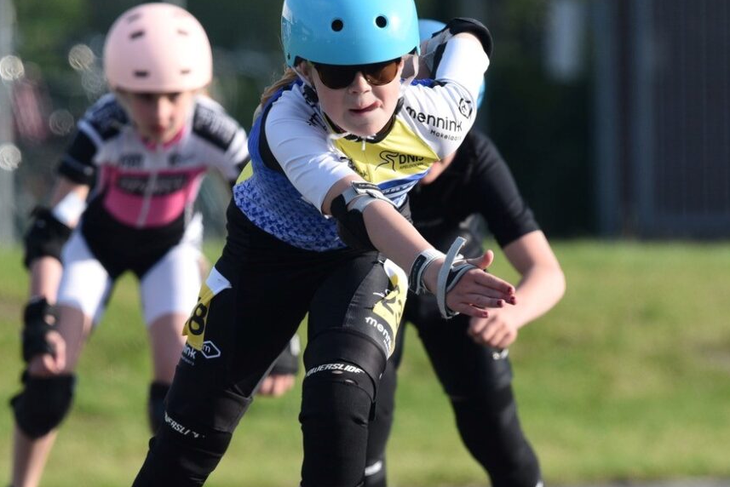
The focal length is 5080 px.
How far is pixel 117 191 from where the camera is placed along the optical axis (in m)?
17.0

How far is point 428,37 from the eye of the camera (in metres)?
14.6

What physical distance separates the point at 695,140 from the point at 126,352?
50.2 ft

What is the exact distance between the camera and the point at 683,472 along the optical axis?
1068 inches

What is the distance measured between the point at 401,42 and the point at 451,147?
64 centimetres

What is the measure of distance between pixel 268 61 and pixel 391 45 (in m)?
32.8

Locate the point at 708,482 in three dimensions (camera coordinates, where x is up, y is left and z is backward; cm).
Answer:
(-126, -181, -2682)

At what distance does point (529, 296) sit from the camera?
1274cm

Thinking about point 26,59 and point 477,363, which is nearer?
point 477,363

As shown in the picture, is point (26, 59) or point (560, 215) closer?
point (26, 59)

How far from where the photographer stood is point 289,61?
12740 mm

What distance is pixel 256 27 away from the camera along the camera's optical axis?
147 ft

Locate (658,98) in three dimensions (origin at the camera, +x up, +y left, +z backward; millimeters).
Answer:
(1316, -2656, -46086)

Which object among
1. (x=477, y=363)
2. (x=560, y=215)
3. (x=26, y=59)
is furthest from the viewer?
(x=560, y=215)

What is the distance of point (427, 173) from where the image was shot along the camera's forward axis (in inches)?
512

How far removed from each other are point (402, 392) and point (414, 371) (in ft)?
2.20

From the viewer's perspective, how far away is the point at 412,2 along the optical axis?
12492 millimetres

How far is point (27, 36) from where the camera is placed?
40827 millimetres

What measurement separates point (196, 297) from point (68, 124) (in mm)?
24214

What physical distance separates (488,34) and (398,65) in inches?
49.3

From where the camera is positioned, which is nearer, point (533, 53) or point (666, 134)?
point (666, 134)

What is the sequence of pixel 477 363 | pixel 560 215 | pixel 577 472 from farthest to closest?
pixel 560 215 > pixel 577 472 > pixel 477 363

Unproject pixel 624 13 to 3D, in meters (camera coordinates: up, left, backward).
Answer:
(2.10, -2.37, -46.38)
